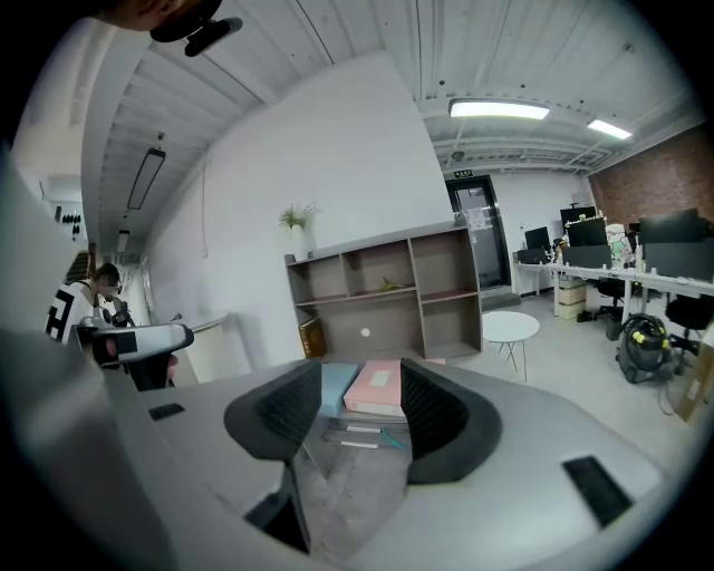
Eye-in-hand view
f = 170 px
In this image, the depth of the spot at (340, 195) is roughly 85.1 centimeters.
Along the optical axis, the spot at (343, 384) lies beyond the spot at (385, 403) by 12.9 centimeters.
Comparing the spot at (431, 191) with the spot at (253, 318), the nearer to the camera is the spot at (431, 191).
The distance of the spot at (431, 191) from the spot at (385, 403) is about 88.8 centimeters.
Comparing the spot at (457, 211) with the spot at (312, 192), the object at greater depth is the spot at (457, 211).
The vector from the spot at (457, 211) to the spot at (340, 195) has a length of 302.0 centimeters.
